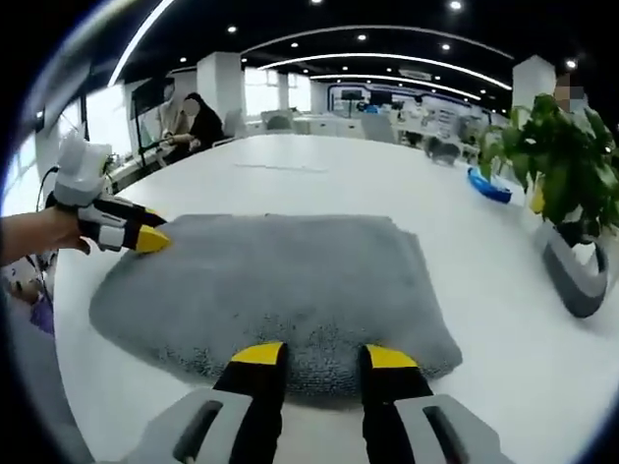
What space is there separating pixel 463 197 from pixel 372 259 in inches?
14.35

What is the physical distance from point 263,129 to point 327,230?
276.1 centimetres

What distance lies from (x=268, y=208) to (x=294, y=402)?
9.96 inches

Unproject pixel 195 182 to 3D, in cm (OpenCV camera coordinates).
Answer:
(-28.4, -12.7, 45.3)

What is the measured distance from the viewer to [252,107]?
13.013ft

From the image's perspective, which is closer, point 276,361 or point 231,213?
point 276,361

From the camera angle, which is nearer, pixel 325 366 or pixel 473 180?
pixel 325 366

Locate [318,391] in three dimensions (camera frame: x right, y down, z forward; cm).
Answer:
(0.4, 8.1, 8.3)

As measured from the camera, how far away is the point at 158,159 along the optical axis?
1.710 meters

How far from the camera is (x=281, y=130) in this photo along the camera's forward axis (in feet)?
8.043

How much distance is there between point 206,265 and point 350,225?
0.129 m

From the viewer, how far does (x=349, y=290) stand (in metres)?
0.121

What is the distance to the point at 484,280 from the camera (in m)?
0.163

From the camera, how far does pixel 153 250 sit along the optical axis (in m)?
0.181

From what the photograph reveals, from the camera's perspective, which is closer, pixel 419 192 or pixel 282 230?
pixel 282 230

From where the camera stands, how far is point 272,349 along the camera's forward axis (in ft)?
0.283

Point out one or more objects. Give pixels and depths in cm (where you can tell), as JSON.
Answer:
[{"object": "folded grey terry towel", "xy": [281, 286], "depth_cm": 12.7}, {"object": "tabletop", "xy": [320, 184], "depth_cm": 37.9}, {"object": "potted plant", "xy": [566, 189]}, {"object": "grey pot", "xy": [570, 276]}]

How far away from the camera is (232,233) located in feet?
0.653
